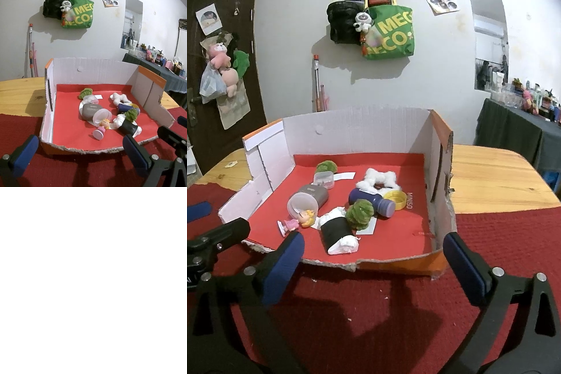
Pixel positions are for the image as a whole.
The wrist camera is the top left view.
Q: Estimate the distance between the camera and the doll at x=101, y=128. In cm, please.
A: 18.3
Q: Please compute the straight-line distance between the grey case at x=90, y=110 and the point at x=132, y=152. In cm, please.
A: 14.9
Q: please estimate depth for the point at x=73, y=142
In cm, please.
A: 16.2
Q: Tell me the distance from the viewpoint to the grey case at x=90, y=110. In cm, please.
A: 22.1
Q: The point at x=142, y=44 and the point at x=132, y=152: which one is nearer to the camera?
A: point at x=132, y=152
